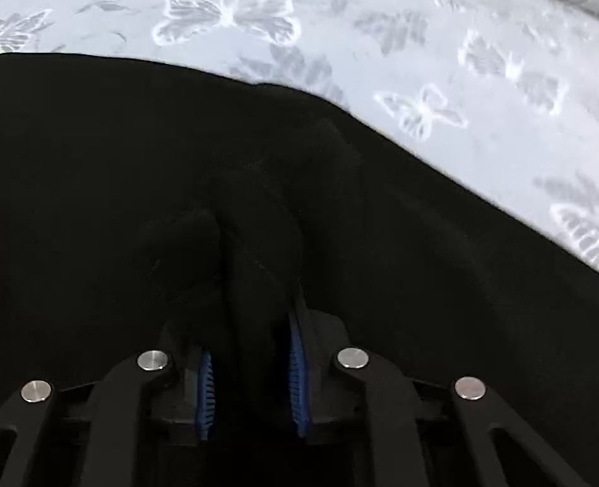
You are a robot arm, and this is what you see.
Between the spot at <375, 280> and the spot at <160, 386>, which is nearer the lens?
Options: the spot at <375, 280> | the spot at <160, 386>
the spot at <160, 386>
Depth check: is the spot at <140, 100> in front of the spot at <20, 270> from the camera's point of view?
Options: Yes | No
No
what depth is the black pants at <63, 185> at
Options: 7 inches | 14 inches
7 inches
Which one is closer to the lens, the spot at <540, 37> or the spot at <24, 115>, in this image?
Options: the spot at <24, 115> | the spot at <540, 37>
the spot at <24, 115>
how far away is the spot at <193, 47> from the camera in this shot
Options: 11 inches | 26 inches | 17 inches
11 inches
